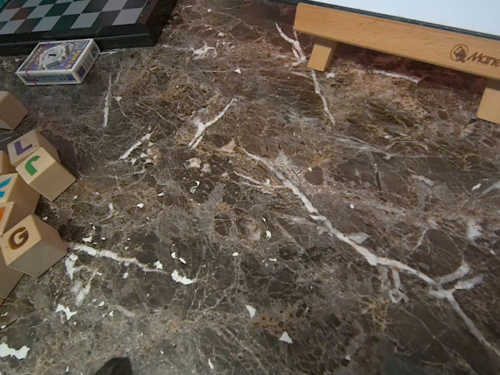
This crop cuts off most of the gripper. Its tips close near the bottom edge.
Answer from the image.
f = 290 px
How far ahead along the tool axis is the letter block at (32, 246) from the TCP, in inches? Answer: 4.8 inches
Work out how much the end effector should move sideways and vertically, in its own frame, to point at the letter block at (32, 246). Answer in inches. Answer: 6.6 inches to the left, 1.4 inches down
